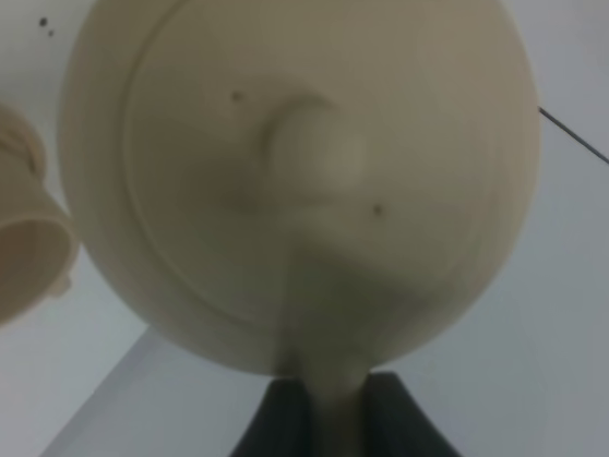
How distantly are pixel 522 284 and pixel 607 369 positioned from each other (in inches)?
2.59

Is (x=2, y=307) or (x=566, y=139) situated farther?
(x=566, y=139)

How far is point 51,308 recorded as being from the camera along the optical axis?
335mm

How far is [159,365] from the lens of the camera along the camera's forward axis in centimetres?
45.7

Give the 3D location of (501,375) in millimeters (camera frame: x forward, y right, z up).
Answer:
(385, 114, -85)

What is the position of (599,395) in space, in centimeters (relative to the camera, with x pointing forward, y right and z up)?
(37.5, 16.5, -9.4)

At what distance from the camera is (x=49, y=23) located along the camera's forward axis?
0.672 ft

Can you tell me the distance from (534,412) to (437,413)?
0.05 m

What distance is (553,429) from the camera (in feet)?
1.25

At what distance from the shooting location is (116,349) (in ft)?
1.44

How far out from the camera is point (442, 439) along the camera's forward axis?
9.3 centimetres

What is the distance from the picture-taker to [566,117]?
0.33 m

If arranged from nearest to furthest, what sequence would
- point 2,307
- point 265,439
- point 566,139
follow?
point 265,439
point 2,307
point 566,139

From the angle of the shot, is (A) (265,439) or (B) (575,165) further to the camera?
(B) (575,165)

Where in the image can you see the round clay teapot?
[305, 159]

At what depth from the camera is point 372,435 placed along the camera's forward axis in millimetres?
102

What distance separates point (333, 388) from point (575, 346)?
0.31 meters

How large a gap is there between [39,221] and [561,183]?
0.26 metres
